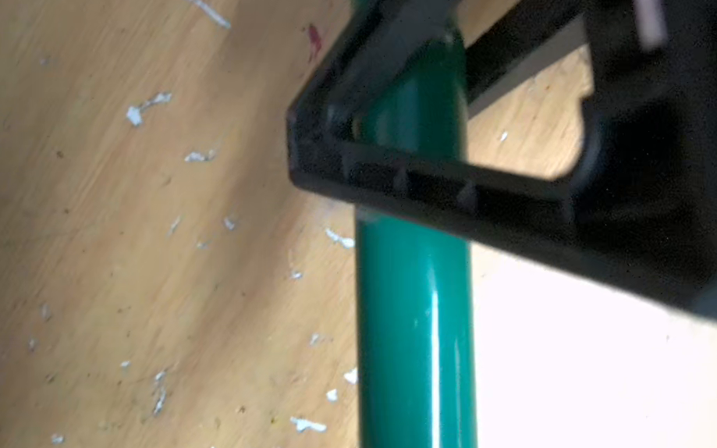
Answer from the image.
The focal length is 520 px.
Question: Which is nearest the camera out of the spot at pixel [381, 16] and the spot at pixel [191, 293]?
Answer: the spot at pixel [381, 16]

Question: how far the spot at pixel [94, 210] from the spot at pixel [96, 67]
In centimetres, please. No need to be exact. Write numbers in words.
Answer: five centimetres

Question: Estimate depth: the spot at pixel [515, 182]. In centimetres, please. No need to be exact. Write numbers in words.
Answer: seven centimetres

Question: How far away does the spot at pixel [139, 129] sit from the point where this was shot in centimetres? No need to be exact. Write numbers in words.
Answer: eighteen centimetres

